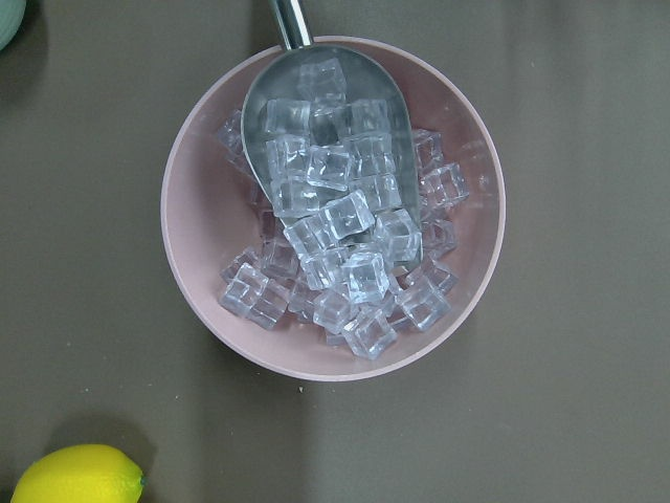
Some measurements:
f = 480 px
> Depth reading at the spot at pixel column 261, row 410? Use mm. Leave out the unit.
380
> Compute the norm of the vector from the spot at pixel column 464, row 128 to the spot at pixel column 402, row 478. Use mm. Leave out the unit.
263
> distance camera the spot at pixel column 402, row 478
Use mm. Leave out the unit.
372
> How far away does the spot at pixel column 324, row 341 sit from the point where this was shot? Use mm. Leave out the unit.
329
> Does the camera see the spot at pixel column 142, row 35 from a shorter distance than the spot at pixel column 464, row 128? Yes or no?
no
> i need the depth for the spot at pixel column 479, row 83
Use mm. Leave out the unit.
373
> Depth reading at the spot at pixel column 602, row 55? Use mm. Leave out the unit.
367
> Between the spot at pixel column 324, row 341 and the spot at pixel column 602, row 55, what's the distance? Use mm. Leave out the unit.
300
